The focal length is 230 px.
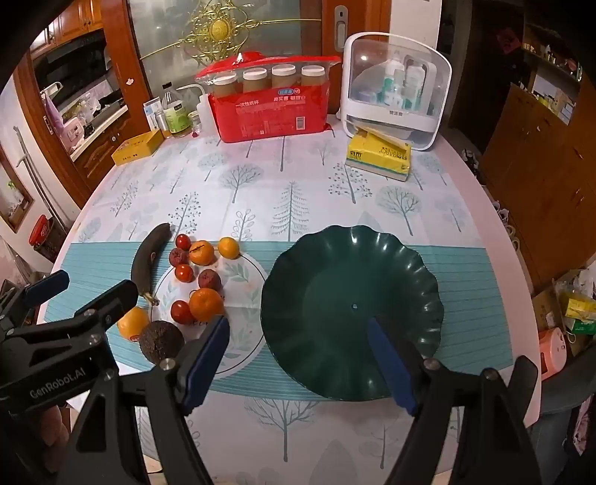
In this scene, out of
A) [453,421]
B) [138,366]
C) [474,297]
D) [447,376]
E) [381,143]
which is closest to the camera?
[447,376]

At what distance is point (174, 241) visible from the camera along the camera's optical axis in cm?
36.5

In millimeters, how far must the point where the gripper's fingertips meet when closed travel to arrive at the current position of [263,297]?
156

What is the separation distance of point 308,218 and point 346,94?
0.325 m

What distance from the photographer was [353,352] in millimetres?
256

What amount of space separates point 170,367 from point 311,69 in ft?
1.883

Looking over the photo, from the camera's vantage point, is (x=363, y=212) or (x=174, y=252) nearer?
(x=174, y=252)

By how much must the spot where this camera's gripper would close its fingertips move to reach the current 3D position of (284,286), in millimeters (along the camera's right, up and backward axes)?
(-20, -2, -165)

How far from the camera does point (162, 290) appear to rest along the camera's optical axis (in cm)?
31.4

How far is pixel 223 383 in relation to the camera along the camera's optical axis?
24.4 cm

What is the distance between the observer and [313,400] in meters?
0.232

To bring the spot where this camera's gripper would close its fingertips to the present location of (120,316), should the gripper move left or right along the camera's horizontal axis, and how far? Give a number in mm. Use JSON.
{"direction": "left", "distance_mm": 104}

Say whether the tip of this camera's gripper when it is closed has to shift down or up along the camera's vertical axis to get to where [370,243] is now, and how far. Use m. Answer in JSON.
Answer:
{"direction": "up", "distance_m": 0.056}

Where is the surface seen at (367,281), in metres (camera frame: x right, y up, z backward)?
(0.096, -0.034, -0.306)

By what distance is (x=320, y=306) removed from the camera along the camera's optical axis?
0.292m

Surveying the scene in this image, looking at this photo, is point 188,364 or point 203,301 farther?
point 203,301

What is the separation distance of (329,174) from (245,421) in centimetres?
44.6

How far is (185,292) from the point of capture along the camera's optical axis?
31.2cm

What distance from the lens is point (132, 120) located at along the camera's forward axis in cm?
59.3

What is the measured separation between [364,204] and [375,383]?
297mm

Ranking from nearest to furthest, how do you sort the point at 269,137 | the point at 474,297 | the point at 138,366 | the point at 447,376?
the point at 447,376 → the point at 138,366 → the point at 474,297 → the point at 269,137

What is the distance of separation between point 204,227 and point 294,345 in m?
0.257

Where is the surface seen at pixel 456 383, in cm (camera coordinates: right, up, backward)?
(6.1, -4.9, -6.2)

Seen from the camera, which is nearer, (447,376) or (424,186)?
(447,376)

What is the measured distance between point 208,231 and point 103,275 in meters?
0.250

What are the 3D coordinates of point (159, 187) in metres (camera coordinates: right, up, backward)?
(-0.334, 0.167, -0.456)

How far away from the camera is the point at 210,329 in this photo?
10.0 cm
